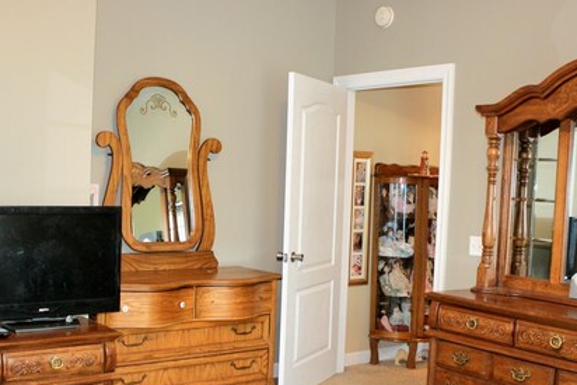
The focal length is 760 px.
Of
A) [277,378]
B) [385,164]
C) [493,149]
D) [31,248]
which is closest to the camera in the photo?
[31,248]

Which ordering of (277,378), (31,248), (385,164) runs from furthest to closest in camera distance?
(385,164) > (277,378) > (31,248)

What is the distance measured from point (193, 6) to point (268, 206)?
4.57ft

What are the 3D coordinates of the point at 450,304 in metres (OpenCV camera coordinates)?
(0.80, 0.56, 3.78)

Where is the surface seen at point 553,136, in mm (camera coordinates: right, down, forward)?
(1341, -281, 3922)

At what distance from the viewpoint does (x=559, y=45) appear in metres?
4.10

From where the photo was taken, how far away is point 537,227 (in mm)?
3951

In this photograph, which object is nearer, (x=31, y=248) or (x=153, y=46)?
(x=31, y=248)

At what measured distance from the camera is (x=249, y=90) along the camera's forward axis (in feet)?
16.6

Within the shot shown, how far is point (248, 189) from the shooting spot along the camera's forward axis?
508cm

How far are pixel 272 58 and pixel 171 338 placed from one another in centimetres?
204

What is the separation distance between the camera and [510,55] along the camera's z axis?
14.2 ft

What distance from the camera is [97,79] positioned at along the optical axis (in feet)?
14.4

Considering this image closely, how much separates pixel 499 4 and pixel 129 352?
9.27 feet

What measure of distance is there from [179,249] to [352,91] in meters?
1.70

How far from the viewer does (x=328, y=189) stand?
16.8 feet

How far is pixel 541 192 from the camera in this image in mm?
3961

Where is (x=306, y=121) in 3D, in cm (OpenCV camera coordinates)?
(11, -45, 482)

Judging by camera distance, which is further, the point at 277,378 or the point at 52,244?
the point at 277,378

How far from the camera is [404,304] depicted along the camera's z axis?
18.9ft

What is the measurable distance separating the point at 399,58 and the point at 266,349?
6.68ft

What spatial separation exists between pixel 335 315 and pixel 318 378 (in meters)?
0.50

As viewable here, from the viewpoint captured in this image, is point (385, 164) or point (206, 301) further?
point (385, 164)
